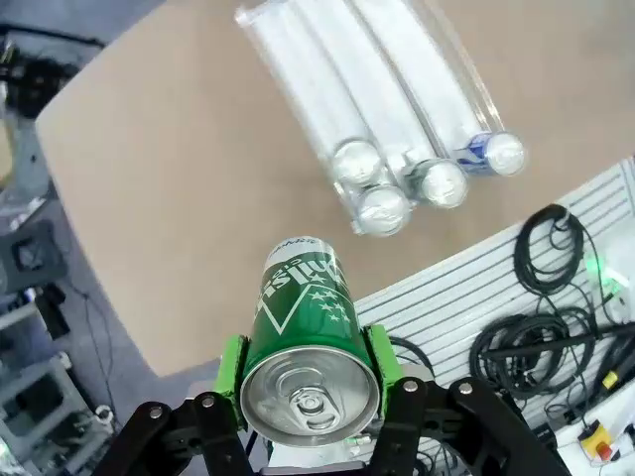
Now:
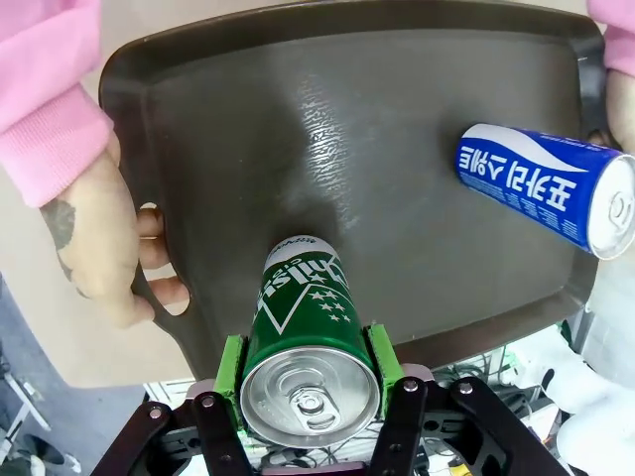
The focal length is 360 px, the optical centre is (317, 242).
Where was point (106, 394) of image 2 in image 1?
hidden
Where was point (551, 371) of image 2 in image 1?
out of view
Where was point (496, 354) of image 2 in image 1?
[596, 287]
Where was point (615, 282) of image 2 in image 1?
out of view
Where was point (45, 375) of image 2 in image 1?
hidden
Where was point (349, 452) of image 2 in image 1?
hidden
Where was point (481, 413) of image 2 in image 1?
on the gripper
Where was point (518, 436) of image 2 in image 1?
on the gripper
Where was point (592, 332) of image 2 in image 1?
out of view
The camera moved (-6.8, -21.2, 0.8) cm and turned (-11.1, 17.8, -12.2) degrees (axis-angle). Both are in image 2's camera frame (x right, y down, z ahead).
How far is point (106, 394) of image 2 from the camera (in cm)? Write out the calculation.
Match in image 1: hidden, so can't triangulate
Estimated depth ≈ 163.6 cm
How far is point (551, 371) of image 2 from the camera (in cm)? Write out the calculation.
Match in image 1: out of view, so can't triangulate
Estimated depth ≈ 63.4 cm
